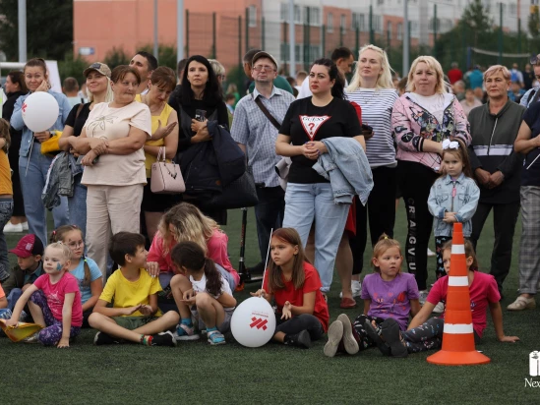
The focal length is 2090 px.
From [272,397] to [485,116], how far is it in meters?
7.15

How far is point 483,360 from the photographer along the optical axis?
12750mm

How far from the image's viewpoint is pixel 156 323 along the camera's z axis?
14.5 m

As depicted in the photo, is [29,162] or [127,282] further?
[29,162]

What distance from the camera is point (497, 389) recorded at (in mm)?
11399

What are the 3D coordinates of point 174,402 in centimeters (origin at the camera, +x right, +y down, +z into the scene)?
(-50, 105, 1098)

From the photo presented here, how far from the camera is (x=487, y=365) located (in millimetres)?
12649

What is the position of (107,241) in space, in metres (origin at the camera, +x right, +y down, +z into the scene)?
(-1.29, 0.31, 16.68)

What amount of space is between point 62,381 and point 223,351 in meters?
2.07

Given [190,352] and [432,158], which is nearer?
[190,352]

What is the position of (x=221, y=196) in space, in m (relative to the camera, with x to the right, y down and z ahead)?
(-0.41, -0.05, 17.74)

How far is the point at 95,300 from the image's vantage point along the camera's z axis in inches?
595

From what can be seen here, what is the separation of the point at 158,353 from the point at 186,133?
4.25 meters

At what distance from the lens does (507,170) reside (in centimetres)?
1746

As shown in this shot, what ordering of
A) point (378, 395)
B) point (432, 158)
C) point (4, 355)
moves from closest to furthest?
point (378, 395) < point (4, 355) < point (432, 158)

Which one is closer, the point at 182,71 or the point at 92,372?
the point at 92,372

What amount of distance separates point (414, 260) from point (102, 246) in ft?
9.09

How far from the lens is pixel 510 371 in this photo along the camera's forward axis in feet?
40.4

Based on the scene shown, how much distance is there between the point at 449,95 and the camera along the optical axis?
58.1 feet

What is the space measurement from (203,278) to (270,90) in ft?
14.8

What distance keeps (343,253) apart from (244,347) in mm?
3717

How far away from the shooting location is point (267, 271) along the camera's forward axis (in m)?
14.8

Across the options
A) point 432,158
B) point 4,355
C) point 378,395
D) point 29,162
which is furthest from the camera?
point 29,162
